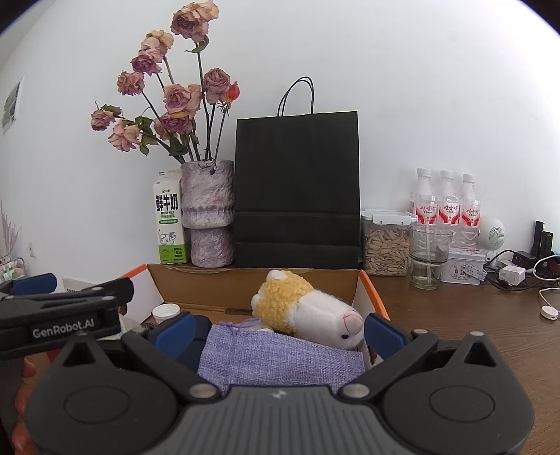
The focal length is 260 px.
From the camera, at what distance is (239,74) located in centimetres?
55.2

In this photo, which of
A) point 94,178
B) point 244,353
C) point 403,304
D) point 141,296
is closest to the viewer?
point 244,353

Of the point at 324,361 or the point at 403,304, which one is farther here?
the point at 403,304

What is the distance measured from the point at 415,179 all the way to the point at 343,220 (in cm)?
23.1

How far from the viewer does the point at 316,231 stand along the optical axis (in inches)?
19.92

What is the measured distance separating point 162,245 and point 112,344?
584 mm

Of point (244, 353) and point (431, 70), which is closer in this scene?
point (244, 353)

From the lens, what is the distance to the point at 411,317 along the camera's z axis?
340 mm

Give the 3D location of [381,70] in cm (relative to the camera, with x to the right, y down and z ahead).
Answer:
(24.4, -43.9, 47.9)

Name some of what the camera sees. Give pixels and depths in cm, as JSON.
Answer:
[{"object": "orange-edged cardboard box", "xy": [367, 279], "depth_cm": 29.6}, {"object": "purple cloth pouch", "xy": [276, 356], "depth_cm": 19.9}, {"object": "yellow-and-white plush toy", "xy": [304, 311], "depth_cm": 24.4}, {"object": "black paper bag", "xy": [297, 182], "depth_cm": 49.5}, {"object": "bottles", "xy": [443, 203], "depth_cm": 49.2}, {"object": "brown table", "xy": [454, 314], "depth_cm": 32.9}]

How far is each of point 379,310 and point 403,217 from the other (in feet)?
0.979

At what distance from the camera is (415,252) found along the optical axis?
44.6 centimetres

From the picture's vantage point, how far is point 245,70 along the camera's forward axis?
1.790 ft

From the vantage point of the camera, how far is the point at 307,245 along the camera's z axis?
51.6 cm

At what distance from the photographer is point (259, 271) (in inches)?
13.96

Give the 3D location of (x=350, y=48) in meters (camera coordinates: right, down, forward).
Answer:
(0.172, -0.505, 0.477)

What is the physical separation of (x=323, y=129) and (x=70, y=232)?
1047 millimetres

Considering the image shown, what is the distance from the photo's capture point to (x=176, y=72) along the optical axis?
0.579 metres
